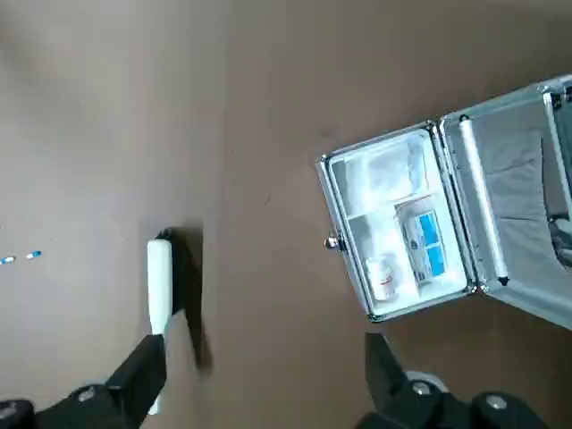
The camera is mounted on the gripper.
Tell me the distance from the viewpoint to the point at (401, 332). Reply in plain English. Answer: 615 millimetres, roughly.
From the camera, how far is the point at (408, 241)? Reply in plain English. Answer: Estimated at 502 millimetres.
Estimate how far from the lens the point at (370, 296) is. Reply in plain English. Answer: Roughly 493 millimetres from the viewpoint.
